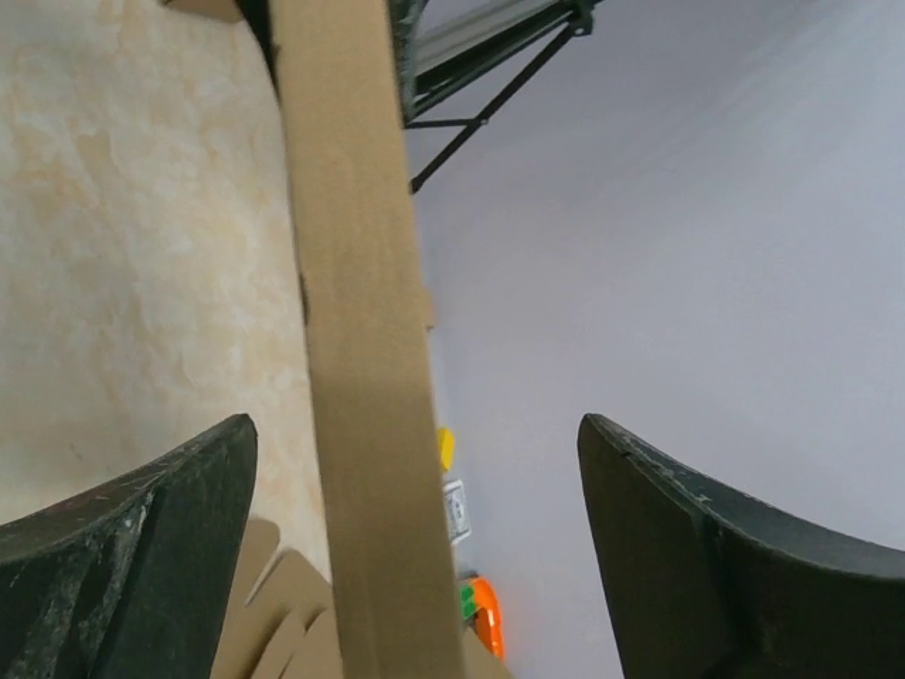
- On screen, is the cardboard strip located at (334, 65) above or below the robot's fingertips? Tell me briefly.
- The cardboard strip located at (334, 65) appears above the robot's fingertips in the shot.
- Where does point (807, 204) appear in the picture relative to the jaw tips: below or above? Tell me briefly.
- In the picture, point (807, 204) is above the jaw tips.
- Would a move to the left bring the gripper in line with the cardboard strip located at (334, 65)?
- yes
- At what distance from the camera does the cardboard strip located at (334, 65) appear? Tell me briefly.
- Roughly 16.0 cm.
